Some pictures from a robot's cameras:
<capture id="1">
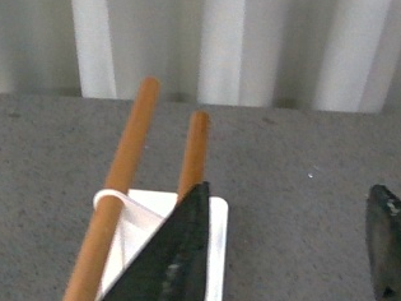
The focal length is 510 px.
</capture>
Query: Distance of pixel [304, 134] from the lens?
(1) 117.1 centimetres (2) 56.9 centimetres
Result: (2) 56.9 centimetres
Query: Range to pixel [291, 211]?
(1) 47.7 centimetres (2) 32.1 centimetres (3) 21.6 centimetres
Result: (1) 47.7 centimetres
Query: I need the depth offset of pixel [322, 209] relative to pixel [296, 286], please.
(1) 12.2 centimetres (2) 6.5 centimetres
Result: (2) 6.5 centimetres
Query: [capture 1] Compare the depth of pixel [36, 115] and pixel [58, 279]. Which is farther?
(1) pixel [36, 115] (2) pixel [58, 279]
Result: (1) pixel [36, 115]
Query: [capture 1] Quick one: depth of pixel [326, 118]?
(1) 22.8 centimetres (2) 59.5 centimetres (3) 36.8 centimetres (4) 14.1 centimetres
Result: (2) 59.5 centimetres
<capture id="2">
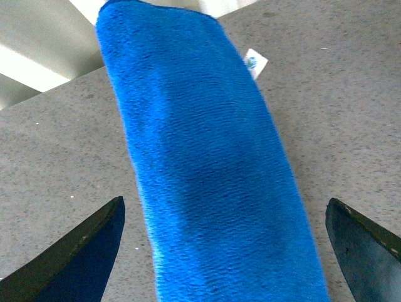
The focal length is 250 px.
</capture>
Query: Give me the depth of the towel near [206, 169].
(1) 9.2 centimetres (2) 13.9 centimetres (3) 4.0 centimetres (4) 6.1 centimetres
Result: (2) 13.9 centimetres
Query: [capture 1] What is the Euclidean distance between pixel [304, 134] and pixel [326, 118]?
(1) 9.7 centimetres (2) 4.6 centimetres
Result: (2) 4.6 centimetres
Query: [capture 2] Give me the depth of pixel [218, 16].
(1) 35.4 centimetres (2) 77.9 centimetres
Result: (1) 35.4 centimetres
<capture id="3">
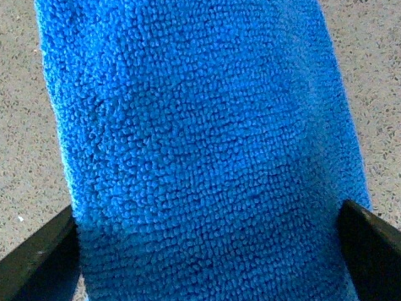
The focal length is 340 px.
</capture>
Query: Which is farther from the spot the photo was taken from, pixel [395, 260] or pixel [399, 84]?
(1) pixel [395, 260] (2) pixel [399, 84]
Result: (2) pixel [399, 84]
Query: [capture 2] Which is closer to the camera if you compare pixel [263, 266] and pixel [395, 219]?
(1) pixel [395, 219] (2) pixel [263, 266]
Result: (2) pixel [263, 266]
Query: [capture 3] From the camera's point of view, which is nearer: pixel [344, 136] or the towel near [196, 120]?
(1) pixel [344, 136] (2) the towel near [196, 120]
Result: (2) the towel near [196, 120]
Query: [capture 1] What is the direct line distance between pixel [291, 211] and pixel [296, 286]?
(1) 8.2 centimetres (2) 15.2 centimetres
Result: (1) 8.2 centimetres
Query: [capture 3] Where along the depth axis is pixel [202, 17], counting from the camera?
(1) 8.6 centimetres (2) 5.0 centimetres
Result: (1) 8.6 centimetres
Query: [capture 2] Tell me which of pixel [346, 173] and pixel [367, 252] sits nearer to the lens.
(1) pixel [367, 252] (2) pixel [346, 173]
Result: (1) pixel [367, 252]
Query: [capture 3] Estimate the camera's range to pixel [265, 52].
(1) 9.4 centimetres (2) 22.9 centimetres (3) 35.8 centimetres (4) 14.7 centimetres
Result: (1) 9.4 centimetres
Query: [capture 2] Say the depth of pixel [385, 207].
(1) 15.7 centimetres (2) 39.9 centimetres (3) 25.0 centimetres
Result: (3) 25.0 centimetres
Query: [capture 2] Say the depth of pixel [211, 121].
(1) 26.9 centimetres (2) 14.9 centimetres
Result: (2) 14.9 centimetres
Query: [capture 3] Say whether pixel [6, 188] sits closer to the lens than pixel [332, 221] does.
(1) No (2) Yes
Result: (1) No
